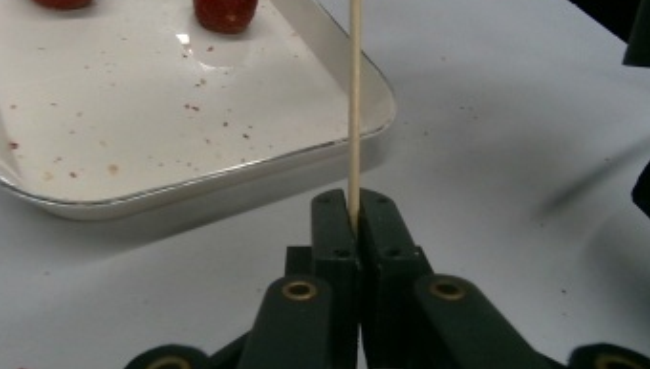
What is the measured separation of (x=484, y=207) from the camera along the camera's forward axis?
7.33 inches

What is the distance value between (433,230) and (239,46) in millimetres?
119

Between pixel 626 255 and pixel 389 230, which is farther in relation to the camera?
pixel 626 255

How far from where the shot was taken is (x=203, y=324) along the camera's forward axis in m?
0.115

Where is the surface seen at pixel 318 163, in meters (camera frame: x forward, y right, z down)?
(0.168, -0.003, -0.008)

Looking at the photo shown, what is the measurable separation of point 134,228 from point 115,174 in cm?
2.0

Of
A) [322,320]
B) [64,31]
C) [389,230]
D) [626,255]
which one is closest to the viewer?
[322,320]

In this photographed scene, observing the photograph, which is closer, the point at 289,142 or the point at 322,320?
the point at 322,320

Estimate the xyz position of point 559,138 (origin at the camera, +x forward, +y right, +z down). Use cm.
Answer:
(24.6, 13.5, -2.6)

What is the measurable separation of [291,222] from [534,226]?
115 mm

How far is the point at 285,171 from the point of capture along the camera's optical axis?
15.9cm

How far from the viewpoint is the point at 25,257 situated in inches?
4.30

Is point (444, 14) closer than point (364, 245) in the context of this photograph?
No

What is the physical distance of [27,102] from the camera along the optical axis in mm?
136

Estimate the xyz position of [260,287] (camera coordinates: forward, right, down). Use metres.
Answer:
(0.127, -0.020, 0.032)

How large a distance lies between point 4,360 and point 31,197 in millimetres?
39

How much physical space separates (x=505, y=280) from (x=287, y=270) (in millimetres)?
114

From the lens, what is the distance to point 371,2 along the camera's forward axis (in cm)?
27.4

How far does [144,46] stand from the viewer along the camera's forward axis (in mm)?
171

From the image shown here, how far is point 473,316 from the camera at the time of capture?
0.063 m

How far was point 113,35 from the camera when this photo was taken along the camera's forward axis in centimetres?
16.9

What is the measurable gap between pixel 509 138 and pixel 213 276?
0.177 m

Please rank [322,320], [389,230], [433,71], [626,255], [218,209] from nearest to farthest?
[322,320]
[389,230]
[218,209]
[626,255]
[433,71]
